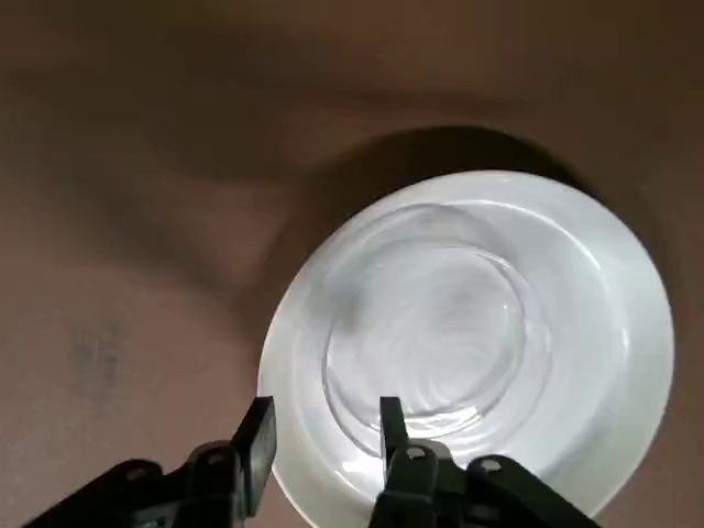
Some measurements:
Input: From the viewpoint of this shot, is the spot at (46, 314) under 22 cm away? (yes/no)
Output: yes
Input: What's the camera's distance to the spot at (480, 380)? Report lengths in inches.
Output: 7.7
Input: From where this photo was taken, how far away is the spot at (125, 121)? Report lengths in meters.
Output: 0.159
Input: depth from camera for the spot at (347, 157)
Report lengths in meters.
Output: 0.171
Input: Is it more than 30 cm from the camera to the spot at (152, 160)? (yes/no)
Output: no
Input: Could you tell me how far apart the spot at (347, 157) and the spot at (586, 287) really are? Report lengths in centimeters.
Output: 12.1
